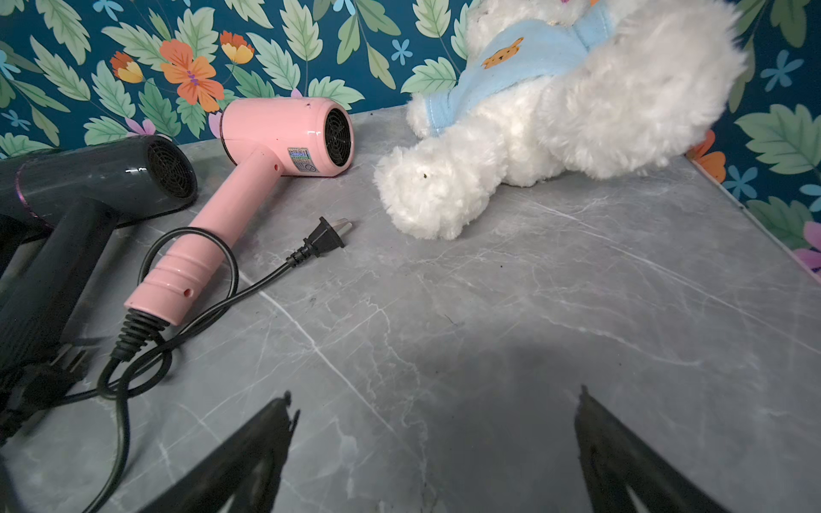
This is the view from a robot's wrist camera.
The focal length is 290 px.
How far ahead of your fingertips is the handle near (175,282), counting only the way the gripper faces? In m, please. Number only. -> 0.114
How far do I need to slide sideways to line up with the white teddy bear near (591,89)? In m, please. Number only. Positive means right. -> 0.088
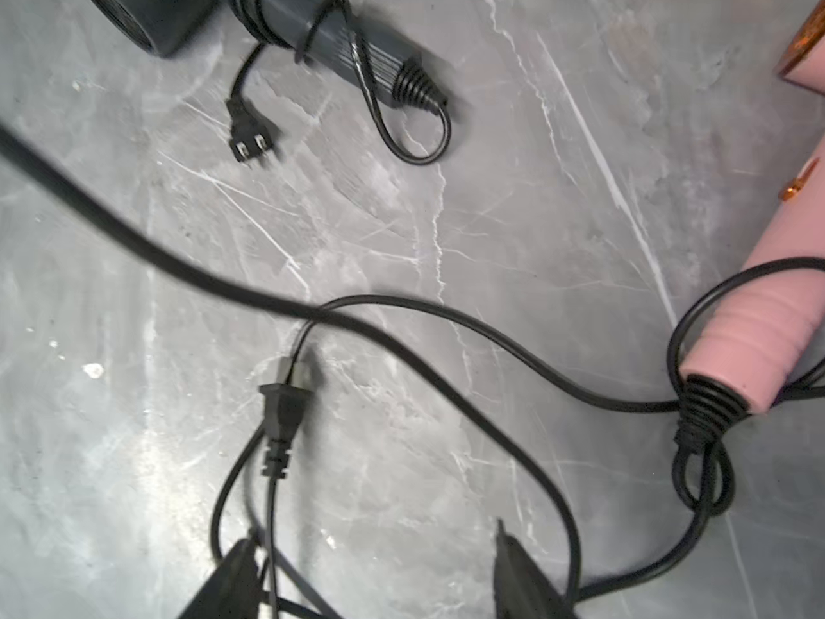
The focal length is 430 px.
How far ahead of your fingertips is the plug near (249,131), counting only the way the gripper faces? In m, please. Number only. -> 0.237
How far do I need to slide sideways to line up with the plug near (249,131)? In m, please. Number only. Count right as positive. -> -0.075
